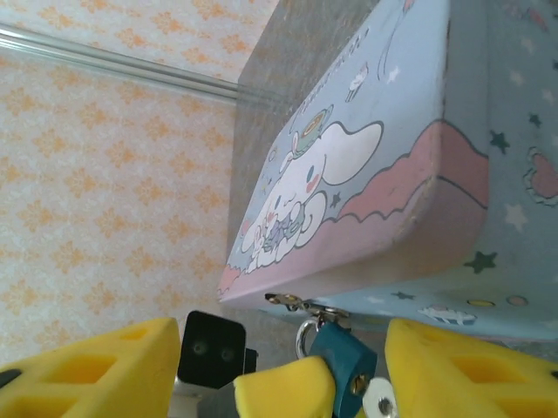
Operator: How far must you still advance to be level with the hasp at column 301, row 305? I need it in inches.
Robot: 1.5 in.
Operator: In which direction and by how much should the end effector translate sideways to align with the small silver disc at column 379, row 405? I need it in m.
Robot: 0.030 m right.
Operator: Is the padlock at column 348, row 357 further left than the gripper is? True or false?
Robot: False.
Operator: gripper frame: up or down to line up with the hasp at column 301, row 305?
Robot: Down.
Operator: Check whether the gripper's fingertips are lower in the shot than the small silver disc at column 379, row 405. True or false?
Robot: False.
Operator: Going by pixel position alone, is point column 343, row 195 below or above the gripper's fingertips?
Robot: Above.
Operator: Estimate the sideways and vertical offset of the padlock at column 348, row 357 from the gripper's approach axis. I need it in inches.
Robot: 0.9 in right / 1.0 in down.
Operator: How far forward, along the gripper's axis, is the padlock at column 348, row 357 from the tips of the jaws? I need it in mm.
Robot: 13 mm.
